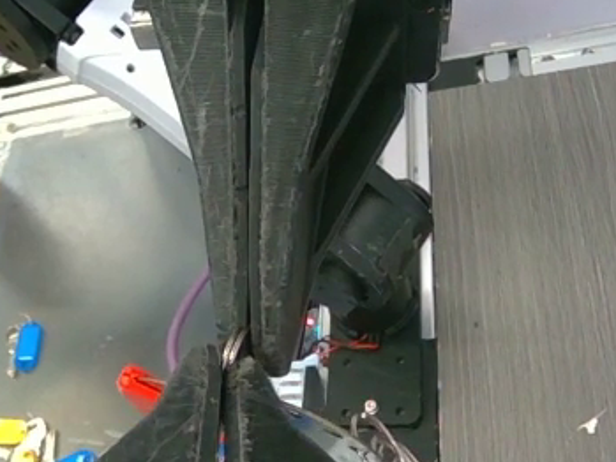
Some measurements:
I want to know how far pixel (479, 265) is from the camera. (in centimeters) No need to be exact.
61 cm.

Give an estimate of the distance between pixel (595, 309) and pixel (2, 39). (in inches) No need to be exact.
17 in.

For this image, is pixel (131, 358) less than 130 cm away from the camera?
Yes.

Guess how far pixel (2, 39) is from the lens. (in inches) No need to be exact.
18 in.

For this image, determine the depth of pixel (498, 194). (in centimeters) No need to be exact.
64 cm.

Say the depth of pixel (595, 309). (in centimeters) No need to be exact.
56 cm.

